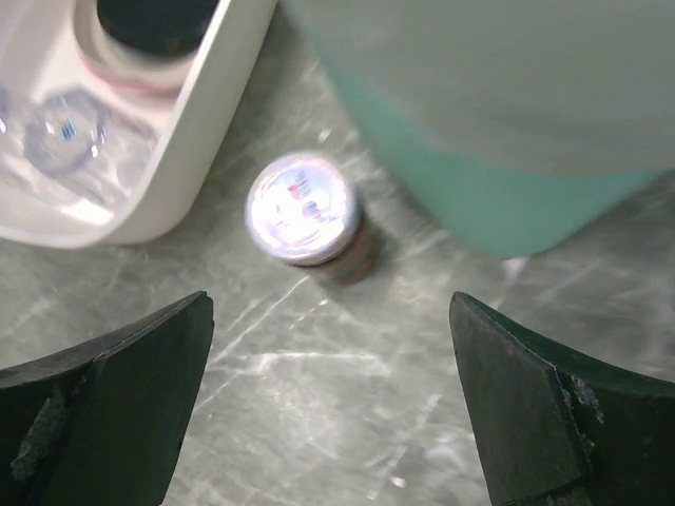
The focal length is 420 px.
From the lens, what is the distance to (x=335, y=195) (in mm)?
217

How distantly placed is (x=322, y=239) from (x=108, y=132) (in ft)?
0.599

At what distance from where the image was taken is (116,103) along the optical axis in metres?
0.394

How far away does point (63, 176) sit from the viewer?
0.282 metres

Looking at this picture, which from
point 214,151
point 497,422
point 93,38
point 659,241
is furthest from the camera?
point 93,38

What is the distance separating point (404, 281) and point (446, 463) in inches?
4.73

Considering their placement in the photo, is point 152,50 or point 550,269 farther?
point 152,50

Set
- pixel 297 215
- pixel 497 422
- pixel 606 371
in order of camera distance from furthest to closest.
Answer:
pixel 297 215
pixel 497 422
pixel 606 371

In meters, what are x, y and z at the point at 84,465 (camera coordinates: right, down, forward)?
(-0.049, 0.040, 0.077)

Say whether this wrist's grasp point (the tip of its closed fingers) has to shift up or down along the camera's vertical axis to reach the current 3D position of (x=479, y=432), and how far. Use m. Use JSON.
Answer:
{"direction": "down", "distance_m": 0.033}

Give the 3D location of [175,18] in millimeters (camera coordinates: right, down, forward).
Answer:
(-151, -207, 364)

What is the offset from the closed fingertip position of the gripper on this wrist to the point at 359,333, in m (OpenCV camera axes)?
(0.015, 0.040, 0.145)

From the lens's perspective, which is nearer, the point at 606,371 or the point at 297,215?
the point at 606,371

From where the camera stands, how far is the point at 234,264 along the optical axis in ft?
1.083

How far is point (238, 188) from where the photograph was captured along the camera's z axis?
0.345 meters

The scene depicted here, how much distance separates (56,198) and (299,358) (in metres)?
0.271

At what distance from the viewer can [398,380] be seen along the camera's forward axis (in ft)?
0.921

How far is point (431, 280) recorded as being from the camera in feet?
0.953

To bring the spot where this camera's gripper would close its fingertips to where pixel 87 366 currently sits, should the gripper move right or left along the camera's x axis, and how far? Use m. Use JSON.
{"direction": "left", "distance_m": 0.046}

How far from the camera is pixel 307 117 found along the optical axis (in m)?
0.345

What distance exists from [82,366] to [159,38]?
370mm

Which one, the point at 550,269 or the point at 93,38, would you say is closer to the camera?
the point at 550,269

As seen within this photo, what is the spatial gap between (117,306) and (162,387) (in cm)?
28.0

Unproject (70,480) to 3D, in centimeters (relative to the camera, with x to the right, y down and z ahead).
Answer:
(-5.0, 4.1, 7.4)

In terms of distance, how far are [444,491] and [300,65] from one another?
343mm

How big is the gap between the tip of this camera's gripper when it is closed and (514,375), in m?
0.072

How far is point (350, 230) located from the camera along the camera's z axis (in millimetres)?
219
